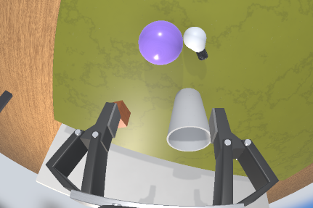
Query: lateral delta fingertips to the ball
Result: 1.4 cm to the left
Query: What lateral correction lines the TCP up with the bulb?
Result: 3.5 cm to the right
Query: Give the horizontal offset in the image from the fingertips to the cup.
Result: 2.6 cm to the right
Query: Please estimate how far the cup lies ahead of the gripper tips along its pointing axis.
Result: 8.2 cm
